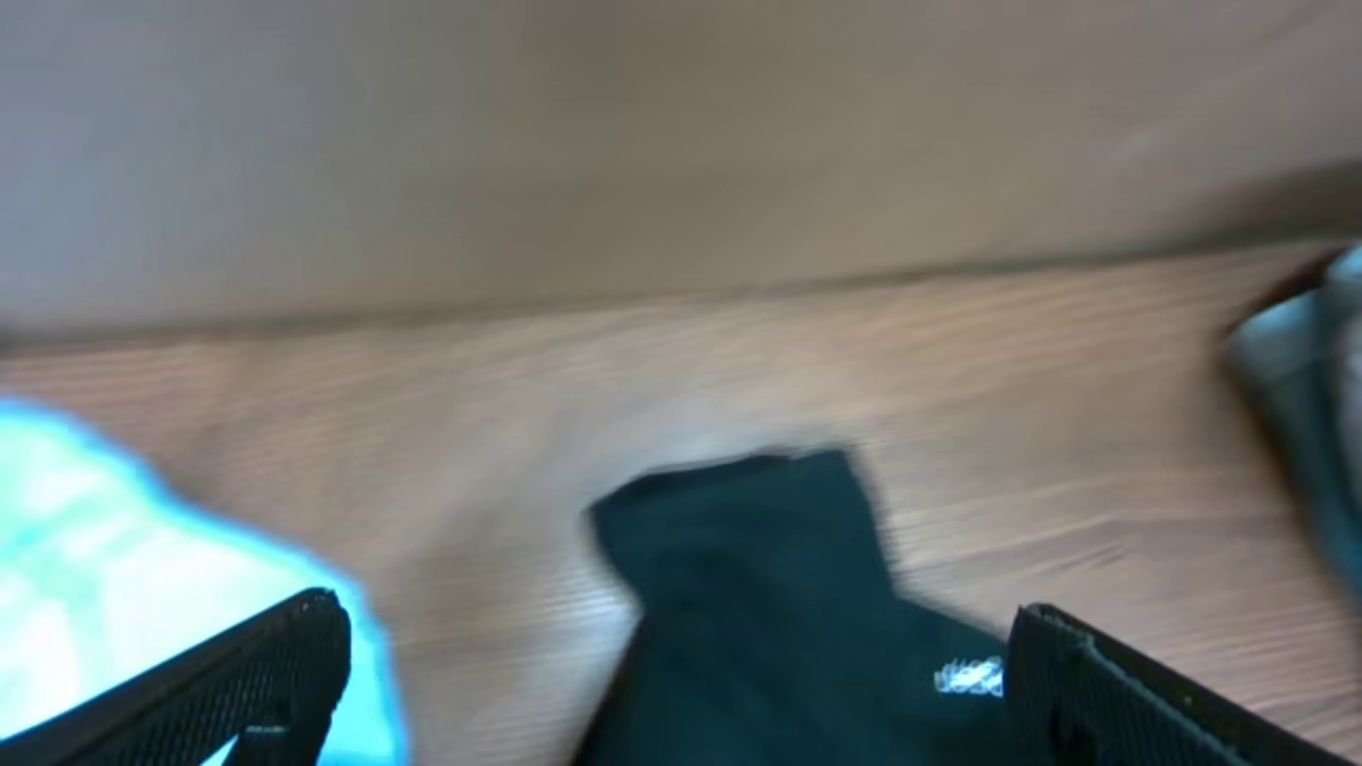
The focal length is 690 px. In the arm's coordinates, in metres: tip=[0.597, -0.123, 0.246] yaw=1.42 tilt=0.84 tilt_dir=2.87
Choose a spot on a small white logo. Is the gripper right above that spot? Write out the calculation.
Small white logo: at (967, 677)
Where the gripper would land: (609, 647)
Gap right in the image ≈ 0.175 m
Gap up in the image ≈ -0.014 m
Image right, in the arm's axes = (cos(yaw), sin(yaw)) = (cos(1.42), sin(1.42)) = (0.150, 0.989)
Image up, in the arm's axes = (-sin(yaw), cos(yaw)) = (-0.989, 0.150)
Move = gap right × image right + gap up × image up = 0.175 × (0.150, 0.989) + (-0.014) × (-0.989, 0.150) = (0.040, 0.171) m
Goal = tip + move = (0.597, -0.123) + (0.040, 0.171) = (0.637, 0.048) m
Distance to move = √(0.040² + 0.171²) = 0.176 m
Lined up (within 0.02 m)? 0.176 ≥ 0.02, so no
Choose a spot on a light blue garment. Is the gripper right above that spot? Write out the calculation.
Light blue garment: at (135, 575)
Where the gripper would land: (609, 647)
Gap right in the image ≈ -0.212 m
Gap up in the image ≈ 0.028 m
Image right, in the arm's axes = (cos(yaw), sin(yaw)) = (cos(1.42), sin(1.42)) = (0.150, 0.989)
Image up, in the arm's axes = (-sin(yaw), cos(yaw)) = (-0.989, 0.150)
Move = gap right × image right + gap up × image up = -0.212 × (0.150, 0.989) + 0.028 × (-0.989, 0.150) = (-0.059, -0.205) m
Goal = tip + move = (0.597, -0.123) + (-0.059, -0.205) = (0.538, -0.328) m
Distance to move = √((-0.059)² + (-0.205)²) = 0.213 m
Lined up (within 0.02 m)? 0.213 ≥ 0.02, so no
